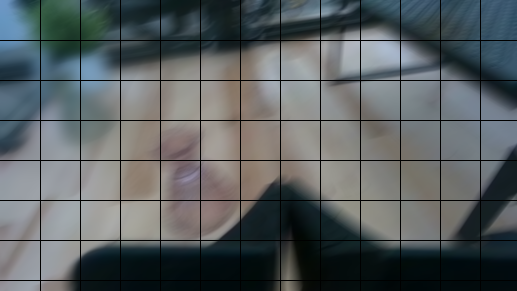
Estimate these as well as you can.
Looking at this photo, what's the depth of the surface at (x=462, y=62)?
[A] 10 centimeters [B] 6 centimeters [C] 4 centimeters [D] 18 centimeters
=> D
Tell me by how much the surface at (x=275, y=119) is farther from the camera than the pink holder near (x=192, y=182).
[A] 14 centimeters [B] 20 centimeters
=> A
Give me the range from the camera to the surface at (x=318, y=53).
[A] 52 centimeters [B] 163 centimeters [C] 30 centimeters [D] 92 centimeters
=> A
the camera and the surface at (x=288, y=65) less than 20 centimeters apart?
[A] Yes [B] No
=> B
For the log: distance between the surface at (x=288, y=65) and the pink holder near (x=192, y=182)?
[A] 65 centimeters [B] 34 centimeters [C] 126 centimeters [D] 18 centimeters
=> B
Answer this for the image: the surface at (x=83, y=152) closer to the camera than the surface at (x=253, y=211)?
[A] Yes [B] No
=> B
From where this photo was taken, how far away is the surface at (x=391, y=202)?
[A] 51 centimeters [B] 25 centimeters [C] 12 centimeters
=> B
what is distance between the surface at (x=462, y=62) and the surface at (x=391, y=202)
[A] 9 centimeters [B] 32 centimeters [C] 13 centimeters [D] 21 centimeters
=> C
